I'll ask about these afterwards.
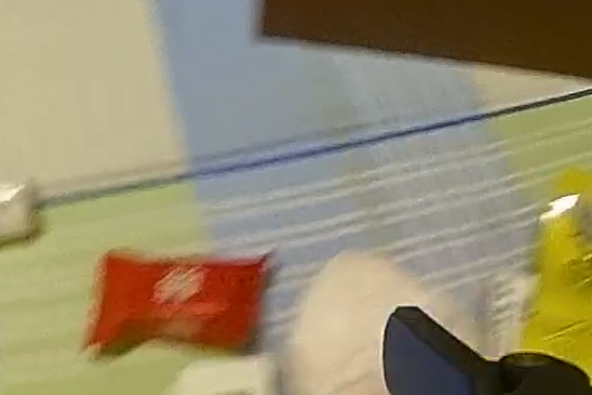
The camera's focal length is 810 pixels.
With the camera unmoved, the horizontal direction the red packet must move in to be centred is right.
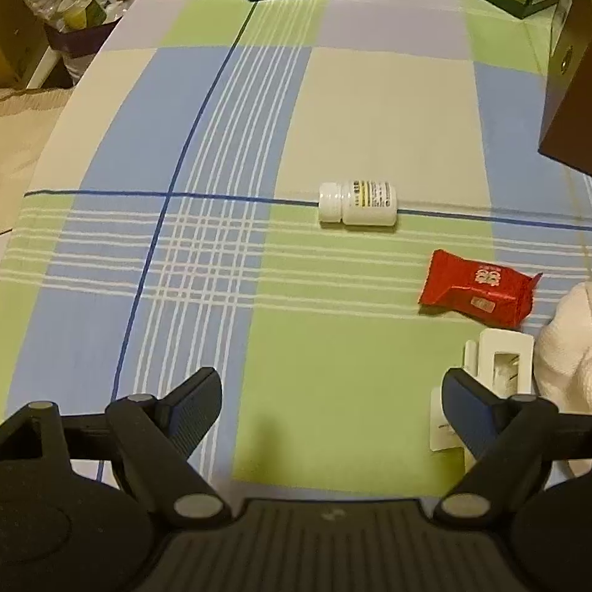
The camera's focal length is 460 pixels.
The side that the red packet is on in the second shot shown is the right.
